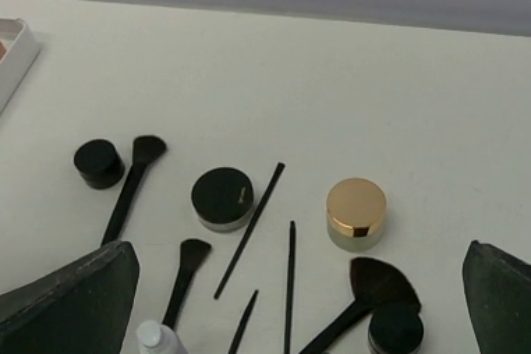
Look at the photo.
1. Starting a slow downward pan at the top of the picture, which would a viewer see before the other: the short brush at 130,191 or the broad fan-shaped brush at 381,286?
the short brush
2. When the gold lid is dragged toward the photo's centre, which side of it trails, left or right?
right
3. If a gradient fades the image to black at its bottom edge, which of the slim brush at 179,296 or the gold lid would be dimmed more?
the slim brush
